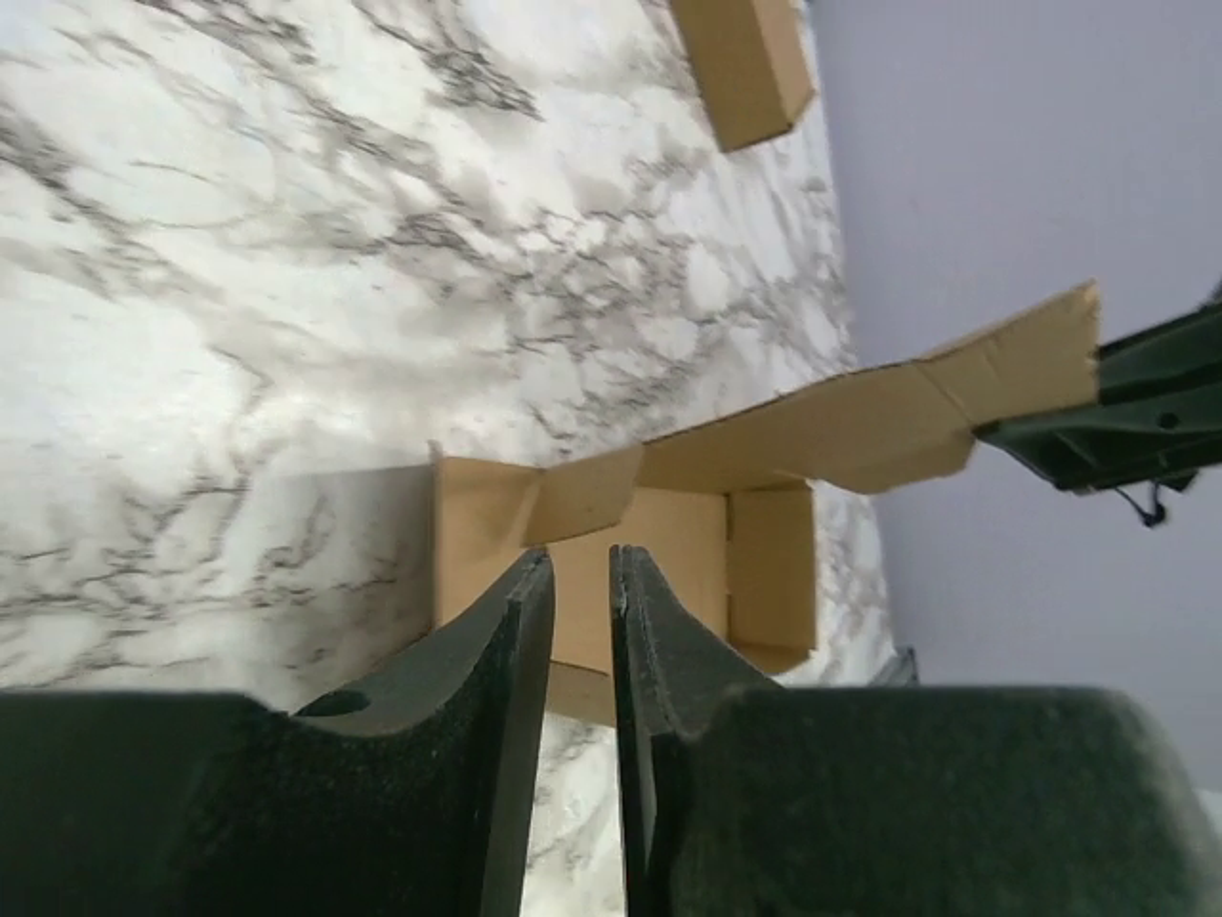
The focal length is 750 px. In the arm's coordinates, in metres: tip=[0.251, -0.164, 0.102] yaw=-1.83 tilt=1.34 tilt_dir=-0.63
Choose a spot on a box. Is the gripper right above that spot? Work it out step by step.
Box: pixel (715, 495)
Going straight down, the gripper lands at: (287, 589)
Offset right in the image ≈ 0.263 m
Offset up in the image ≈ 0.076 m
Image right, in the arm's axes = (cos(yaw), sin(yaw)) = (cos(-1.83), sin(-1.83)) = (-0.256, -0.967)
Image up, in the arm's axes = (-sin(yaw), cos(yaw)) = (0.967, -0.256)
Move = offset right × image right + offset up × image up = 0.263 × (-0.256, -0.967) + 0.076 × (0.967, -0.256) = (0.006, -0.274) m
Target = tip + move = (0.251, -0.164) + (0.006, -0.274) = (0.257, -0.438) m
Length of the move = √(0.006² + (-0.274)²) = 0.274 m
Lined up (within 0.02 m)? 0.274 ≥ 0.02, so no
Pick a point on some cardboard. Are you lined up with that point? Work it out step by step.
Cardboard: pixel (745, 42)
Going straight down, the gripper lands at: (287, 589)
Offset right in the image ≈ 0.246 m
Offset up in the image ≈ 0.359 m
Image right, in the arm's axes = (cos(yaw), sin(yaw)) = (cos(-1.83), sin(-1.83)) = (-0.256, -0.967)
Image up, in the arm's axes = (-sin(yaw), cos(yaw)) = (0.967, -0.256)
Move = offset right × image right + offset up × image up = 0.246 × (-0.256, -0.967) + 0.359 × (0.967, -0.256) = (0.284, -0.330) m
Target = tip + move = (0.251, -0.164) + (0.284, -0.330) = (0.535, -0.494) m
Length of the move = √(0.284² + (-0.330)²) = 0.435 m
Lined up (within 0.02 m)? 0.435 ≥ 0.02, so no
